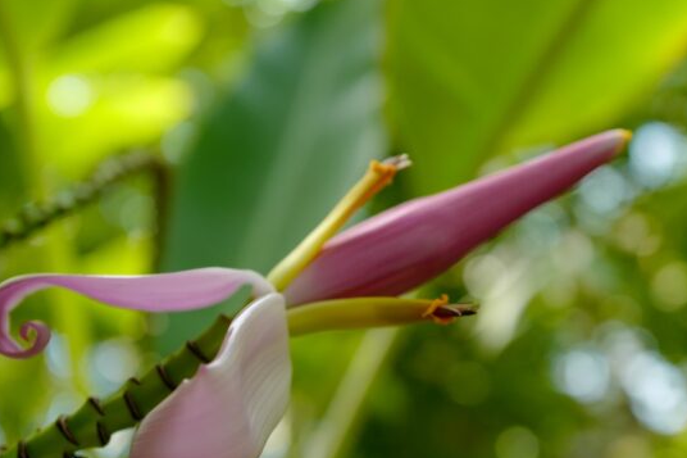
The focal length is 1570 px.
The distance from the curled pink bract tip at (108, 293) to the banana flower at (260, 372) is 0.07 m.
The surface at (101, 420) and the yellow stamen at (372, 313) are 0.15 m apart.
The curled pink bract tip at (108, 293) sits 0.62 m from the camera.
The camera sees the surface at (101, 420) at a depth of 0.58 m.
